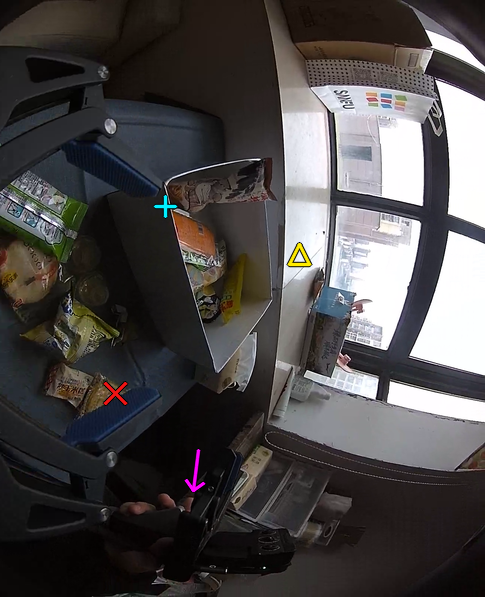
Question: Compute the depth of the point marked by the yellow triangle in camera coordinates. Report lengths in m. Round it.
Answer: 0.55

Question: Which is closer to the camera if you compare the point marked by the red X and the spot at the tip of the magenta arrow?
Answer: point marked by the red X

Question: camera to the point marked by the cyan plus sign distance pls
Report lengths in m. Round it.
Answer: 0.21

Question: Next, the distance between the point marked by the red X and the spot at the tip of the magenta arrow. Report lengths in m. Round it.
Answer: 0.43

